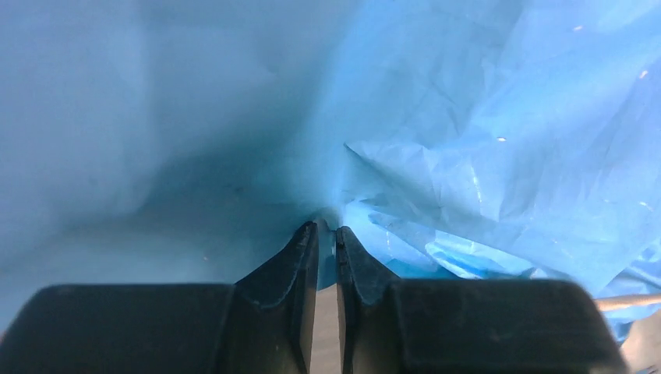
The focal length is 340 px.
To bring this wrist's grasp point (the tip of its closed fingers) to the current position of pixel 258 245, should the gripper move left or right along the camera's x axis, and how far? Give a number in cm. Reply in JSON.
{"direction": "left", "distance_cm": 3.0}

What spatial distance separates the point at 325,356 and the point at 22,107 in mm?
170

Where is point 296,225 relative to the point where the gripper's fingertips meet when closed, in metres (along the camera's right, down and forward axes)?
(-0.013, -0.001, 0.007)

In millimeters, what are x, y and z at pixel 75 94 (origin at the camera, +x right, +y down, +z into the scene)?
(-77, -29, 101)

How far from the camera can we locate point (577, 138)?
195 millimetres

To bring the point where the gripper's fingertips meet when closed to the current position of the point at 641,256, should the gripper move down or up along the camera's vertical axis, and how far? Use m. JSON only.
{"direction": "down", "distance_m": 0.031}

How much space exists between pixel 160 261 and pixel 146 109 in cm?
6.1

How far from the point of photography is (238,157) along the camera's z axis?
0.428ft

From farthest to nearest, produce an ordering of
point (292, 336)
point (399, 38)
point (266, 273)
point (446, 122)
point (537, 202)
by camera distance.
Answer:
1. point (537, 202)
2. point (446, 122)
3. point (399, 38)
4. point (266, 273)
5. point (292, 336)

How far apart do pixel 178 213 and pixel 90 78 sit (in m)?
0.05

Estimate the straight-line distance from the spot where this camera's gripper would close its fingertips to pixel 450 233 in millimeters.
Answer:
74

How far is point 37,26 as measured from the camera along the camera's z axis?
89mm

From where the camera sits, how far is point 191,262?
141 mm

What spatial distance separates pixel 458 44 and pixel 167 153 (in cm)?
12.8

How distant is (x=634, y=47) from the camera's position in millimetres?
178

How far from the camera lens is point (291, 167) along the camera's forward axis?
141 mm

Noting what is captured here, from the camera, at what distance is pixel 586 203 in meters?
0.21

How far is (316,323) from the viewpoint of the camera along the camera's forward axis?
0.569 ft

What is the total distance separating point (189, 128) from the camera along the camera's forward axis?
118 millimetres

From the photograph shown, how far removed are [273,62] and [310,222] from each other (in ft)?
0.22

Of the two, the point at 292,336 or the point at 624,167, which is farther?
the point at 624,167

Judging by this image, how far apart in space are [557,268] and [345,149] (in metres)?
0.18

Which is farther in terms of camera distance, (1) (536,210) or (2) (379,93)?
(1) (536,210)

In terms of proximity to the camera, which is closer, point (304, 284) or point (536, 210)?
point (304, 284)

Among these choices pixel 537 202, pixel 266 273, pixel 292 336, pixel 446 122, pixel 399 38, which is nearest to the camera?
pixel 292 336

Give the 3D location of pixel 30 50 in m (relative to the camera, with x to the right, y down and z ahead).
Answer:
(-0.083, -0.038, 0.092)

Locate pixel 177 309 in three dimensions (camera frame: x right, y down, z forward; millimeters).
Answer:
(-15, 12, 32)
